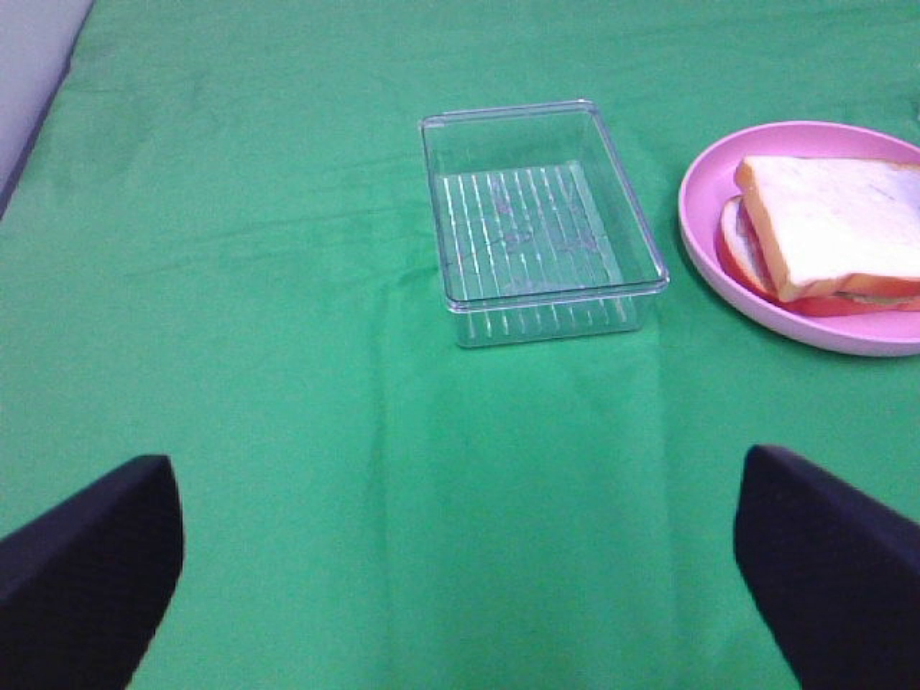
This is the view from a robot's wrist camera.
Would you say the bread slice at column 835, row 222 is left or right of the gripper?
Right
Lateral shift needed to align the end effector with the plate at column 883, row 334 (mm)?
Right 265 mm
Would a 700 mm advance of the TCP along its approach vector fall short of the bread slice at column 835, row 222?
Nope
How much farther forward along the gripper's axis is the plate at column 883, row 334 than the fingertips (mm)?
Around 300 mm
